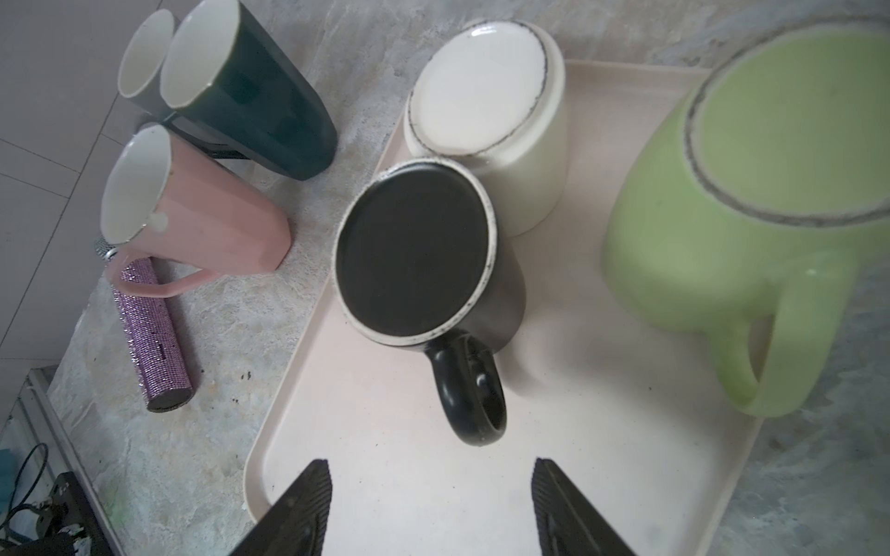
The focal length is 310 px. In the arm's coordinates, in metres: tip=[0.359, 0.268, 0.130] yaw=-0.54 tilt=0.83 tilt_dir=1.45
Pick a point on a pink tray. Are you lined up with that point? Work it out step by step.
Pink tray: at (619, 406)
Going straight down, the gripper lands at: (498, 433)
Error right in the picture ≈ 0.069 m
Error up in the picture ≈ 0.016 m
Picture right, in the arm's axes = (cos(yaw), sin(yaw)) = (cos(-0.54), sin(-0.54)) = (0.858, -0.514)
Picture up, in the arm's axes = (-sin(yaw), cos(yaw)) = (0.514, 0.858)
Move = error right * picture right + error up * picture up = 0.069 * (0.858, -0.514) + 0.016 * (0.514, 0.858) = (0.067, -0.022) m
Goal = tip + move = (0.359, 0.268) + (0.067, -0.022) = (0.426, 0.246) m
Distance to move = sqrt(0.067^2 + (-0.022)^2) = 0.071 m
Lined up (within 0.02 m)? 0.071 >= 0.02, so no
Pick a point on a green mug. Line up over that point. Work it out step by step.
Green mug: at (749, 221)
Going straight down, the gripper lands at: (498, 433)
Error right in the picture ≈ 0.092 m
Error up in the picture ≈ 0.064 m
Picture right, in the arm's axes = (cos(yaw), sin(yaw)) = (cos(-0.54), sin(-0.54)) = (0.858, -0.514)
Picture up, in the arm's axes = (-sin(yaw), cos(yaw)) = (0.514, 0.858)
Move = error right * picture right + error up * picture up = 0.092 * (0.858, -0.514) + 0.064 * (0.514, 0.858) = (0.112, 0.008) m
Goal = tip + move = (0.359, 0.268) + (0.112, 0.008) = (0.471, 0.276) m
Distance to move = sqrt(0.112^2 + 0.008^2) = 0.112 m
Lined up before the move (within 0.02 m)? 0.112 >= 0.02, so no
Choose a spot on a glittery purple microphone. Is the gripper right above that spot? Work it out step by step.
Glittery purple microphone: at (165, 385)
Going straight down, the gripper lands at: (498, 433)
Error right in the picture ≈ -0.307 m
Error up in the picture ≈ 0.033 m
Picture right, in the arm's axes = (cos(yaw), sin(yaw)) = (cos(-0.54), sin(-0.54)) = (0.858, -0.514)
Picture up, in the arm's axes = (-sin(yaw), cos(yaw)) = (0.514, 0.858)
Move = error right * picture right + error up * picture up = -0.307 * (0.858, -0.514) + 0.033 * (0.514, 0.858) = (-0.246, 0.186) m
Goal = tip + move = (0.359, 0.268) + (-0.246, 0.186) = (0.113, 0.454) m
Distance to move = sqrt((-0.246)^2 + 0.186^2) = 0.308 m
Lined up (within 0.02 m)? 0.308 >= 0.02, so no
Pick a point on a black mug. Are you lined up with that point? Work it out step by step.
Black mug: at (428, 273)
Going straight down, the gripper lands at: (498, 433)
Error right in the picture ≈ -0.004 m
Error up in the picture ≈ 0.067 m
Picture right, in the arm's axes = (cos(yaw), sin(yaw)) = (cos(-0.54), sin(-0.54)) = (0.858, -0.514)
Picture up, in the arm's axes = (-sin(yaw), cos(yaw)) = (0.514, 0.858)
Move = error right * picture right + error up * picture up = -0.004 * (0.858, -0.514) + 0.067 * (0.514, 0.858) = (0.031, 0.060) m
Goal = tip + move = (0.359, 0.268) + (0.031, 0.060) = (0.390, 0.328) m
Distance to move = sqrt(0.031^2 + 0.060^2) = 0.068 m
Lined up (within 0.02 m)? 0.068 >= 0.02, so no
